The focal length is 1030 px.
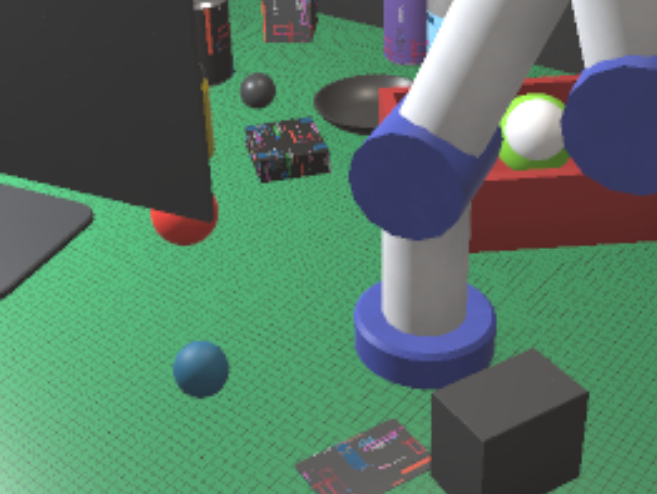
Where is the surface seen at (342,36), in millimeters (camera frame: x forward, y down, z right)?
(1376, -285, 19)

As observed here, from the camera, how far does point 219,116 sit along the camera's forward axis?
1188 mm

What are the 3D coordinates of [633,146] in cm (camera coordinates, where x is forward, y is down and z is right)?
(61.5, -6.0, 17.8)

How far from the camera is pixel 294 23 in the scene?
134.7cm

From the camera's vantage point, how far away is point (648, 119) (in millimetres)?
602

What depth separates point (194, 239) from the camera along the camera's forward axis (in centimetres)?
94.3

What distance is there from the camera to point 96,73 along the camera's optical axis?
80.0 cm

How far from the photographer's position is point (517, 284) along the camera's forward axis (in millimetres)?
904

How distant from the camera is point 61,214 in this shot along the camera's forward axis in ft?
3.277

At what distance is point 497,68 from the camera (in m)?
0.652

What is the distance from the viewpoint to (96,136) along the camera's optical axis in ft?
2.745
